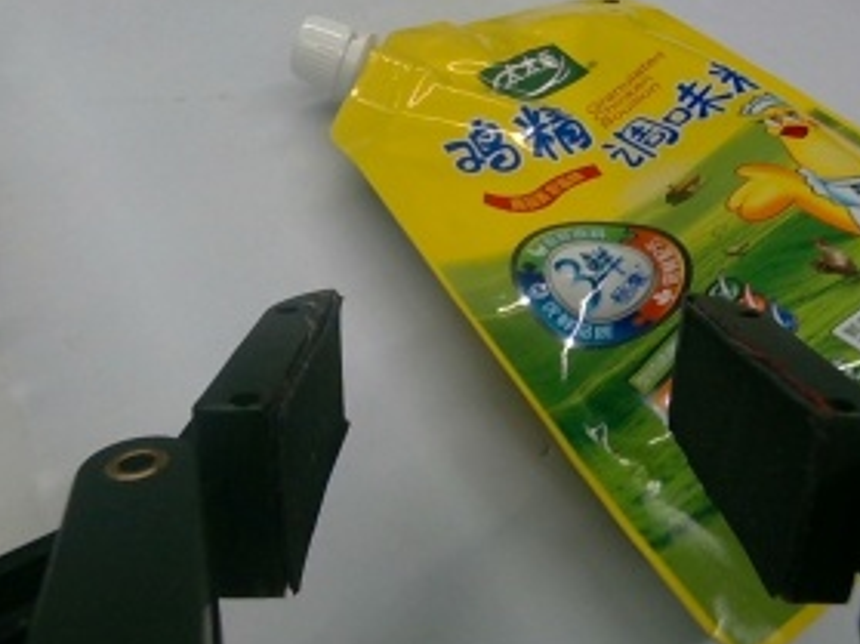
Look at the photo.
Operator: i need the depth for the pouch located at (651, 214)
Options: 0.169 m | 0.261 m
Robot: 0.169 m
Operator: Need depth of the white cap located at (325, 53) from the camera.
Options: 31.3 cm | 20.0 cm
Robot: 20.0 cm
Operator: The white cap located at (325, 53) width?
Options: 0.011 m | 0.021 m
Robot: 0.021 m
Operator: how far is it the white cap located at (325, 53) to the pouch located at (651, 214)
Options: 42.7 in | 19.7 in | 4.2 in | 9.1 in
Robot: 4.2 in
